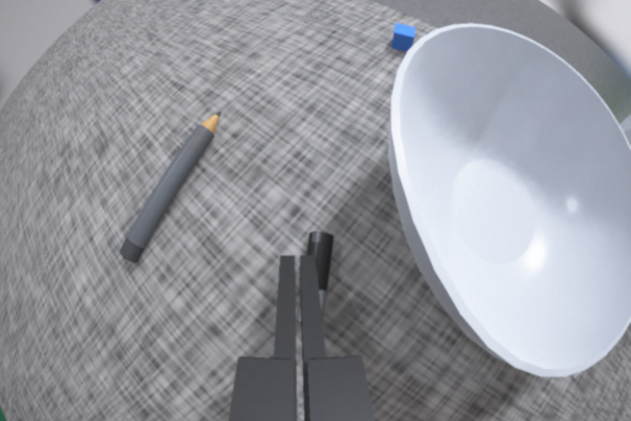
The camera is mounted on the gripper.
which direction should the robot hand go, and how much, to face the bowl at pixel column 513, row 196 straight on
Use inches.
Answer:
Right by 6.0 inches; up by 1.0 inches.
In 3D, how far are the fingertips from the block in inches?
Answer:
Approximately 8.1 inches.
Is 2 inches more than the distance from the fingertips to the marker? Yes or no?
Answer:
No.
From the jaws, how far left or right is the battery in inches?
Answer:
Right by 0.5 inches.
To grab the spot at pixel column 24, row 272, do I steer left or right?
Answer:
Left.
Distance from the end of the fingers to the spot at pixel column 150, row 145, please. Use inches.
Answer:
Approximately 6.4 inches.
